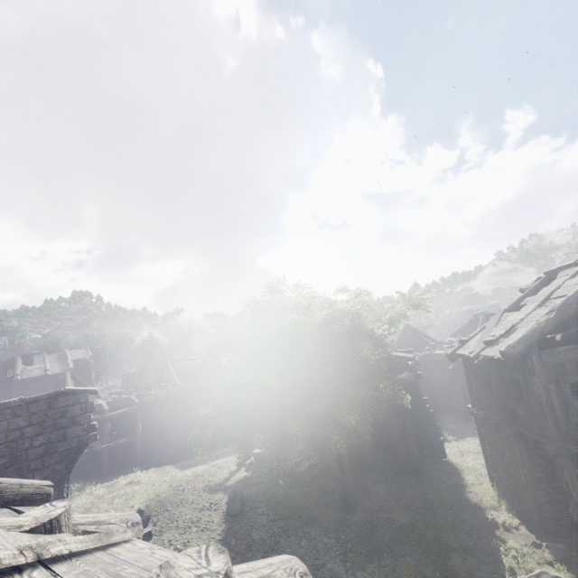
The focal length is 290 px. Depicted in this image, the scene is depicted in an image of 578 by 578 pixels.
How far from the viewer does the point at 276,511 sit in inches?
554

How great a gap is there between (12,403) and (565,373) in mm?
19998

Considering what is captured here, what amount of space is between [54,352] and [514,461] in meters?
47.9

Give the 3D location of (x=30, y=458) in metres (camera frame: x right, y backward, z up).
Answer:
(-9.85, -11.00, -6.45)

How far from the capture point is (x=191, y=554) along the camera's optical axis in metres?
2.02

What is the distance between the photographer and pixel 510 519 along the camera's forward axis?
1146 centimetres

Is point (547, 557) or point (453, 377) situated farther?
point (453, 377)

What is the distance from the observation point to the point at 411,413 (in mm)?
19875

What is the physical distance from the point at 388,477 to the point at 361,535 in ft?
17.8

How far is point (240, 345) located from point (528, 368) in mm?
29884

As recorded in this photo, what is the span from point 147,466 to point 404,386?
20.7m

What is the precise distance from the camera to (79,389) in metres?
12.5

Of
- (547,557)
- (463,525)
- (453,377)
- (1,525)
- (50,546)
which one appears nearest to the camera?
(50,546)

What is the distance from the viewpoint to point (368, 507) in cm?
1378

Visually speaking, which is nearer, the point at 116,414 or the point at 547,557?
the point at 547,557

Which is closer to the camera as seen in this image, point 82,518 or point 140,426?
point 82,518

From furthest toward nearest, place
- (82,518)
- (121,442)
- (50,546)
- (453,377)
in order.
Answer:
(453,377) > (121,442) > (82,518) > (50,546)

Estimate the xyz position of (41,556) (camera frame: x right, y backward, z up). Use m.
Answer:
(-1.78, -2.07, -1.92)

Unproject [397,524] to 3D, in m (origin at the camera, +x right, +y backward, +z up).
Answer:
(4.62, -12.26, -9.98)

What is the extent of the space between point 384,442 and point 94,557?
73.5 ft

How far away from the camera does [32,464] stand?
1101 centimetres

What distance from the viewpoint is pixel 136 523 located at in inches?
146

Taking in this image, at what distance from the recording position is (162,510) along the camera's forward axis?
15383 mm
